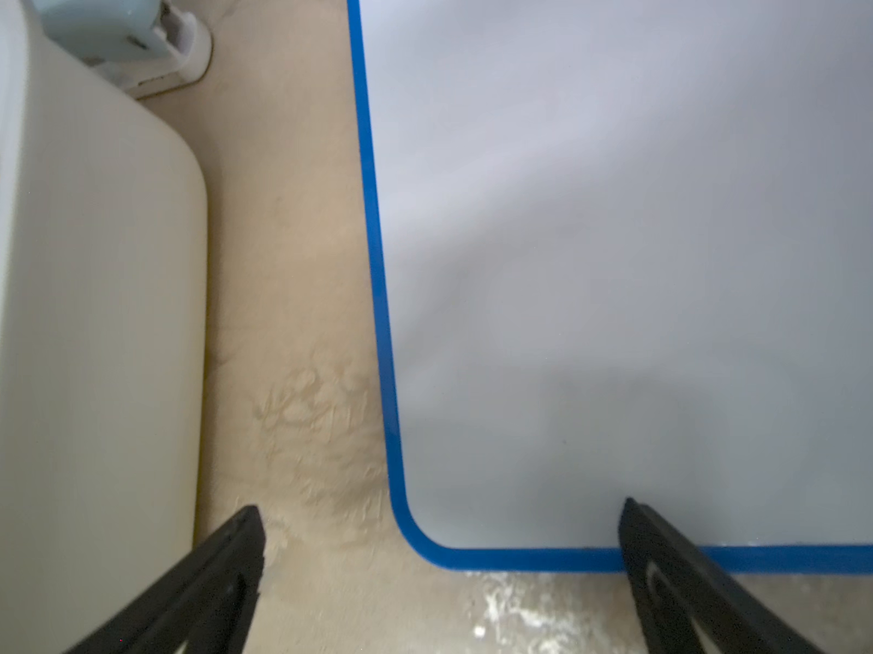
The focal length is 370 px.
To aim the arm at the blue-edged whiteboard located at (670, 192), jog it 6.6 cm right and 7.2 cm up.
The blue-edged whiteboard located at (670, 192) lies at roughly 10.9 cm from the camera.
